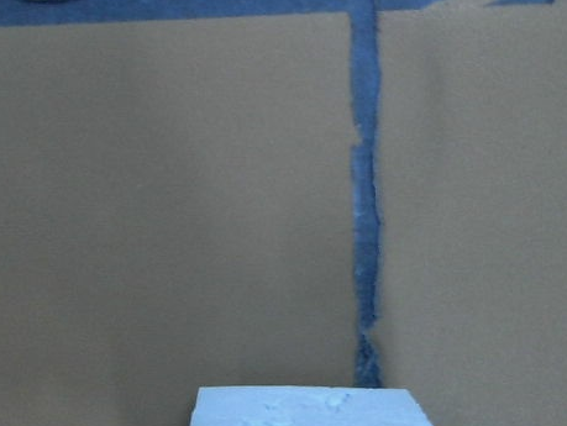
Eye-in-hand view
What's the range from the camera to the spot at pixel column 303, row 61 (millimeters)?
186
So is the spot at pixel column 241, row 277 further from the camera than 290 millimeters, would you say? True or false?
False
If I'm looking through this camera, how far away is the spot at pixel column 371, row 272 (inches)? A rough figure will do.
7
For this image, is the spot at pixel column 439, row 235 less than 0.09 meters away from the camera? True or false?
False
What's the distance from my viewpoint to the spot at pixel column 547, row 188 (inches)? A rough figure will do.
7
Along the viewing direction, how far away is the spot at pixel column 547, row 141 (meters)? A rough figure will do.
0.19
